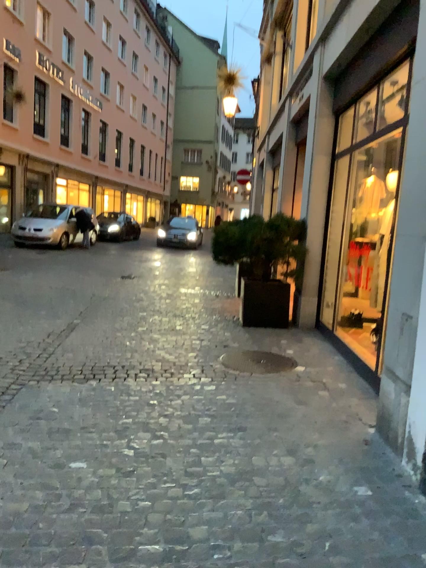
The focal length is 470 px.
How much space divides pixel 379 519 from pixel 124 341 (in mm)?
3300

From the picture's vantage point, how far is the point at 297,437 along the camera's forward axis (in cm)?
292

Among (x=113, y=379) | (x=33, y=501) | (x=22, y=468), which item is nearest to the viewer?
(x=33, y=501)

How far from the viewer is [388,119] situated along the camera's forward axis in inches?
155

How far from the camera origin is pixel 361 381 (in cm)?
404

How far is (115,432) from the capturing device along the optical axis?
2875mm

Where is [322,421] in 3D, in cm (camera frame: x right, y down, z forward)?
(74, 97, 317)

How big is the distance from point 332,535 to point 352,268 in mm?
3156

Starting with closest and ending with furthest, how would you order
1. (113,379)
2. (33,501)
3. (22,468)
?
(33,501) → (22,468) → (113,379)

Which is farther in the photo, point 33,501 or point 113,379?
point 113,379

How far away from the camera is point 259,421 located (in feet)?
10.3

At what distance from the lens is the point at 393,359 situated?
114 inches

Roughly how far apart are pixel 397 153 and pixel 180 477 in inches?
113

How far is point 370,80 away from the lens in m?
4.41

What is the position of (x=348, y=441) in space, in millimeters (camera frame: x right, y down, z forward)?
(837, 1006, 2898)

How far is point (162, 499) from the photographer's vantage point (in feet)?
7.24

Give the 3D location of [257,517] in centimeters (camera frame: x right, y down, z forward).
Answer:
(20, 107, 211)

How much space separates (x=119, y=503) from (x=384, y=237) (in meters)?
2.77

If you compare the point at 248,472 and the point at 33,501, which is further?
the point at 248,472

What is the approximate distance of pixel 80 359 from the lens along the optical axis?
4.30 meters

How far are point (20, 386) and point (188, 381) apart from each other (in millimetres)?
1303

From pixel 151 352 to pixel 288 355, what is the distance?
4.46 ft
